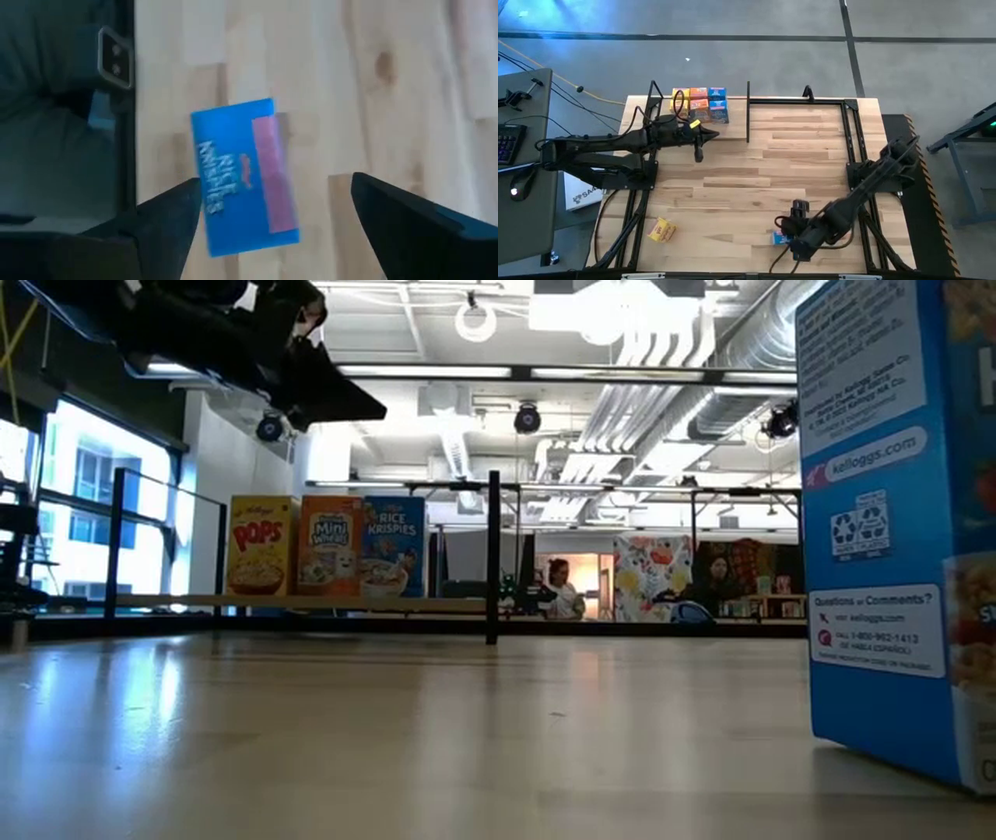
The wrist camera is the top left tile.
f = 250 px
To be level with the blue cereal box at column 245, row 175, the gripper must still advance 1.0 centimetres.
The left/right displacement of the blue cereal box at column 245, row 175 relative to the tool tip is 1.4 centimetres left.
